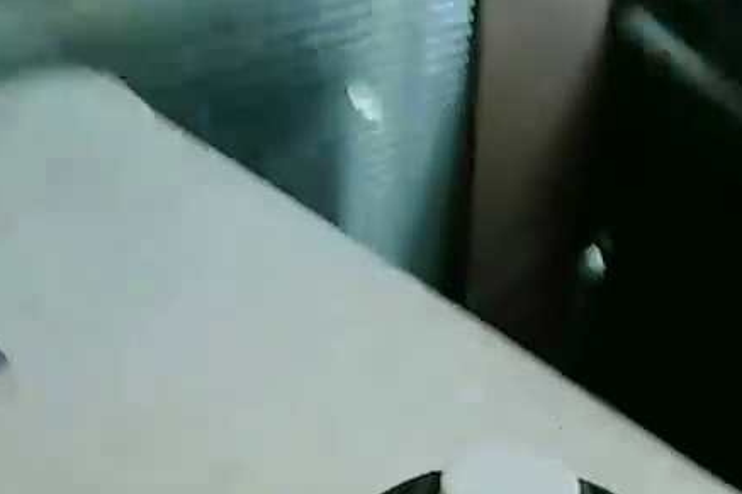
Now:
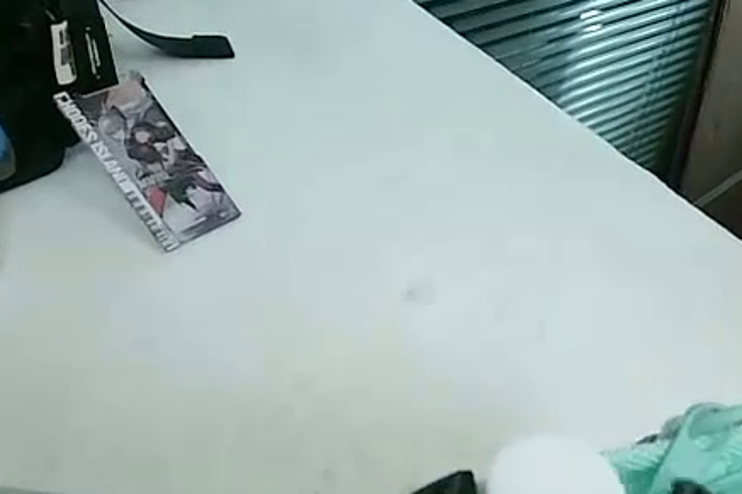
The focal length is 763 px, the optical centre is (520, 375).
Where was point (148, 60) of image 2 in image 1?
out of view
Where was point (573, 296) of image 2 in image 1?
[353, 441]
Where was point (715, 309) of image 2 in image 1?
[478, 436]
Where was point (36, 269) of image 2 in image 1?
out of view
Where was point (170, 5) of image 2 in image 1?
out of view
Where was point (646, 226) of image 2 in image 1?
[414, 373]
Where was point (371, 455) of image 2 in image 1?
out of view
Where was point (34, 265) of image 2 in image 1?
out of view
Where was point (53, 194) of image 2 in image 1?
out of view
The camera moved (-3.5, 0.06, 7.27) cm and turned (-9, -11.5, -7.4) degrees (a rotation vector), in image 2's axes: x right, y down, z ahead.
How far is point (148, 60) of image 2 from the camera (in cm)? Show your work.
Match in image 1: out of view, so can't triangulate
Estimated depth ≈ 44.8 cm
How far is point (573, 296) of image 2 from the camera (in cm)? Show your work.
Match in image 1: (353, 441)
Lens distortion: small
Corrected for the turn = (353, 441) rotated by (9, 11.5, 7.4) degrees = (509, 309)
Disparity in x = 509 - 573 = -64 px
Pixels from centre = 509 - 520 = -11 px
Depth = (focal length · move right - pixels from centre · move ahead) / disparity = (763 · (-3.5) - (-11) · 7.27) / (-64) = (-2670.5 - (-79.97)) / (-64) = -2590.53 / (-64) = 40.5 cm
